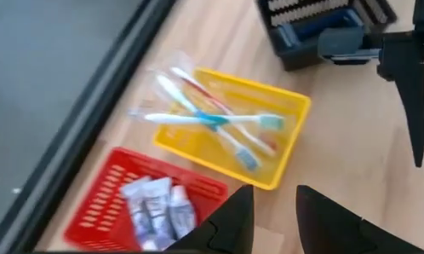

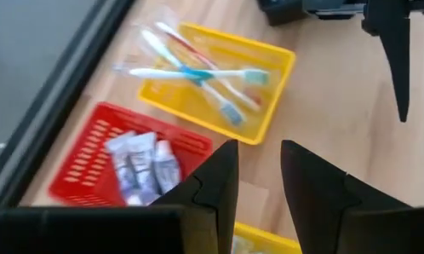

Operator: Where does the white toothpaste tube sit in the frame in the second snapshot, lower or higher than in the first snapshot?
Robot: higher
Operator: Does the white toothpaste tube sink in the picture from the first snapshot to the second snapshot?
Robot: no
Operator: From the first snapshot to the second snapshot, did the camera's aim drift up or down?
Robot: down
